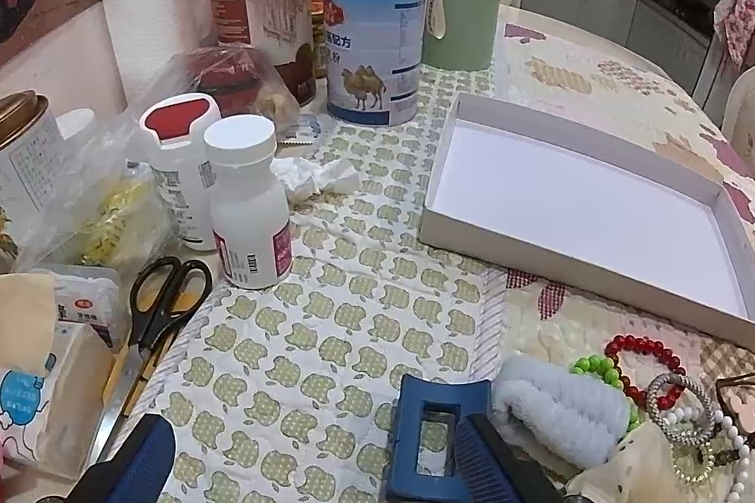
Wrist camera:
Prompt: Would the white pill bottle located at x=246, y=198 survive a crop that discards the left half of the image?
Response: no

Prompt: If the items were numbered upward starting from the bottom of the picture, which of the fluffy pale blue scrunchie or the white pill bottle located at x=246, y=198 gets the larger number?
Response: the white pill bottle

Prompt: Which way in the image should the white pill bottle located at x=246, y=198 be dragged so it ends up nearer the fluffy pale blue scrunchie, left or right?
Response: right

Prompt: Sweeping a ruler's edge bottom-to-top across the picture, which object does it meet first, the fluffy pale blue scrunchie or the white pill bottle located at x=246, y=198?
Response: the fluffy pale blue scrunchie

